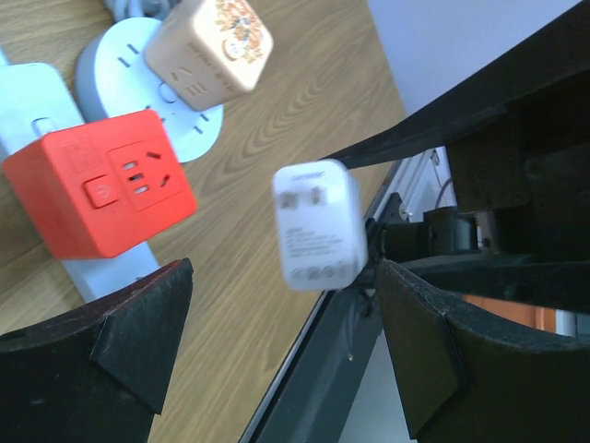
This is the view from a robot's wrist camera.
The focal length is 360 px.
If this photo were mirrored left-to-right, would the beige cube adapter appear on the left or right of the red cube socket near (x=103, y=185)? Answer in JSON.
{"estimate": "left"}

Assuming the lens faces north, is the red cube socket near (x=103, y=185) east or west of the beige cube adapter? Answer in JSON.
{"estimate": "west"}

